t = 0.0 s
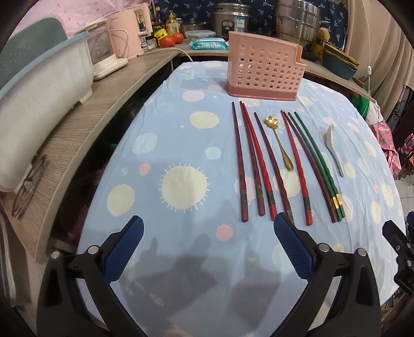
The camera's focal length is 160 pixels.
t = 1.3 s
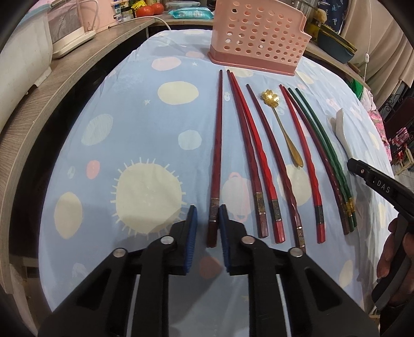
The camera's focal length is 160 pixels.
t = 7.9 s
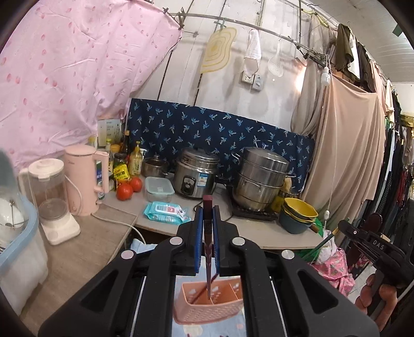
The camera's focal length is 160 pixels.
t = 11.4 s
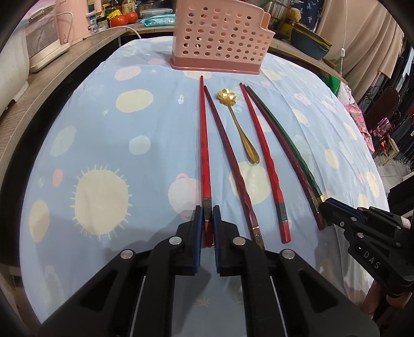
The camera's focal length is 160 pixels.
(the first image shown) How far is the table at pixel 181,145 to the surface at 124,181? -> 4.1 inches
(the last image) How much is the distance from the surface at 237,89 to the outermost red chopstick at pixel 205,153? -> 5.5 inches
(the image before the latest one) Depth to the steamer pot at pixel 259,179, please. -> 30.3 inches
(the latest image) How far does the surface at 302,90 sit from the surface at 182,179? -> 13.2 inches
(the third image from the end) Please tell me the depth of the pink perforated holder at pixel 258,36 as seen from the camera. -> 7.1 inches
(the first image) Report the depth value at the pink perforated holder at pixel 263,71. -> 10.7 inches
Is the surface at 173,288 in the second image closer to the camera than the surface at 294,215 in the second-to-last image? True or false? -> true
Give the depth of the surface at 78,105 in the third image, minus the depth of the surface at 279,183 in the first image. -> 11.0 inches
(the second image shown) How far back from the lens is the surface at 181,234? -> 3.3 inches
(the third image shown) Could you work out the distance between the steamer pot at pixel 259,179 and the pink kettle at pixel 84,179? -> 30.0 inches
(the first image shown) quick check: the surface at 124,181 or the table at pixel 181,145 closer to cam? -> the surface at 124,181
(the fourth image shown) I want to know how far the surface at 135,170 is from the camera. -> 5.4 inches
